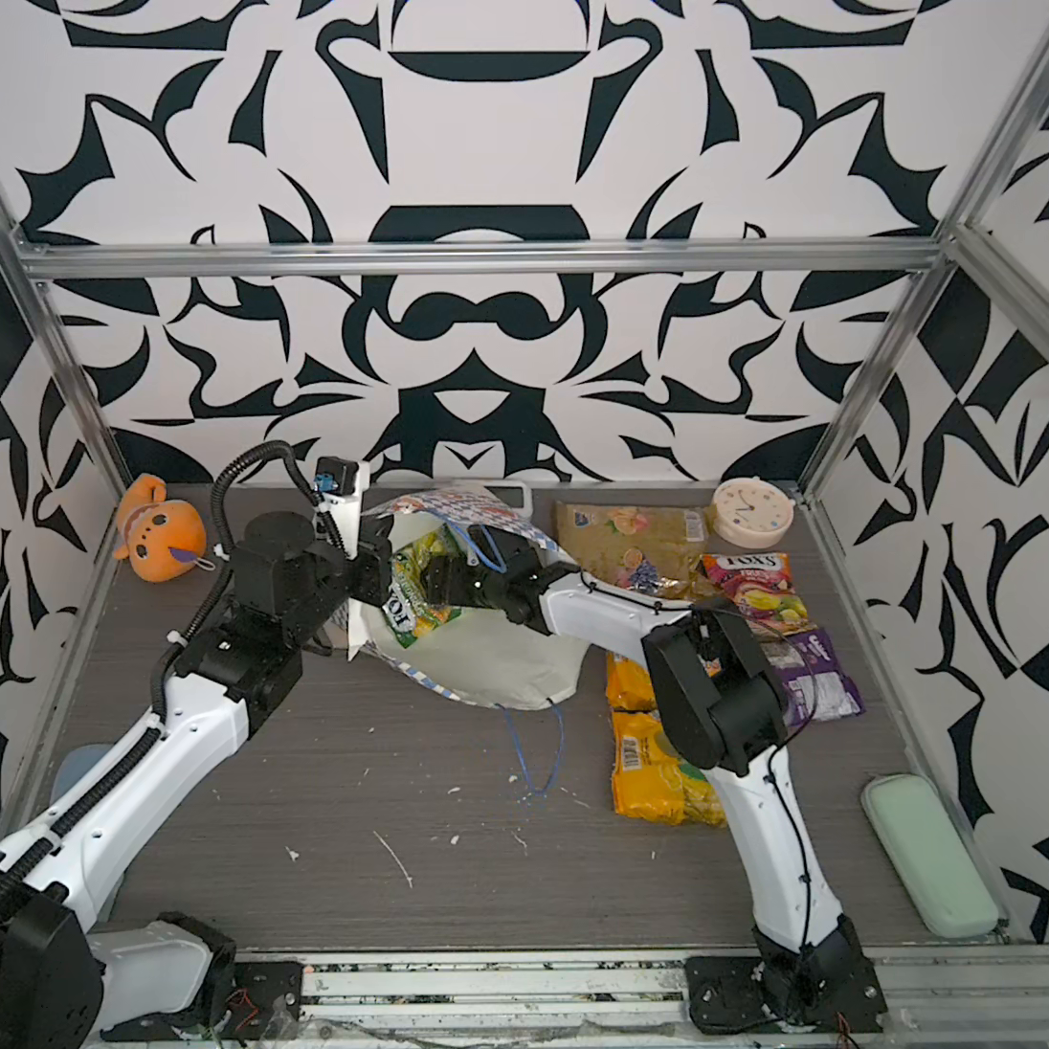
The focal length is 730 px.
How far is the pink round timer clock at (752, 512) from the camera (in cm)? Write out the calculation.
Actual size ≈ 12.9 cm
Opposite edges: (710, 504), (793, 521)
Size in pixels = √((793 - 710)² + (521 - 504)²) = 85 px
Depth = focal length × actual size / size in pixels = 730 × 12.9 / 85 = 110.8 cm
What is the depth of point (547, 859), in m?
0.85
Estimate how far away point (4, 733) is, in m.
0.95
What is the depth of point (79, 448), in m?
1.16
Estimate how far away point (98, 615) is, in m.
1.11
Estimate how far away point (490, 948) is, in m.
0.79
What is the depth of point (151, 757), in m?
0.49
